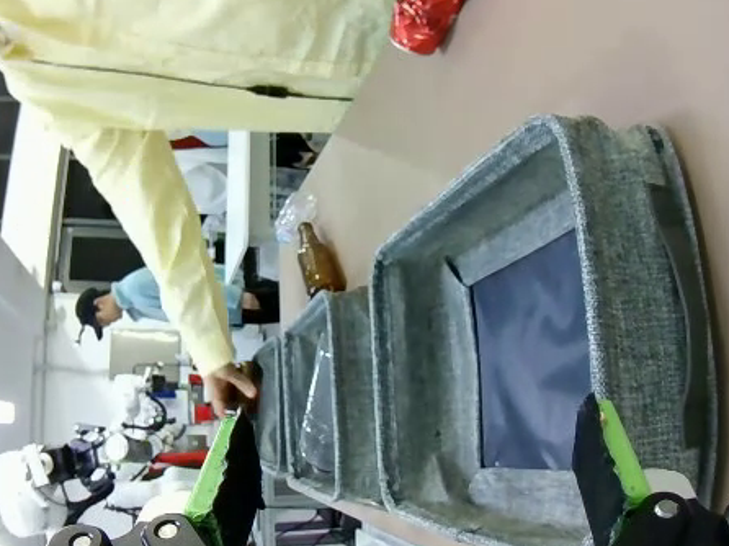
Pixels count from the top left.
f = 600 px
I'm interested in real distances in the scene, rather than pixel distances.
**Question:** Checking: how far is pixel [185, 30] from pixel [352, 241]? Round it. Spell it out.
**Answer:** Thirty-six centimetres

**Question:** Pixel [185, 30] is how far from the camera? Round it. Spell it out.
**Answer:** Sixty-eight centimetres

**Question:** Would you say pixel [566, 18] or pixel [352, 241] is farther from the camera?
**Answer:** Pixel [352, 241]

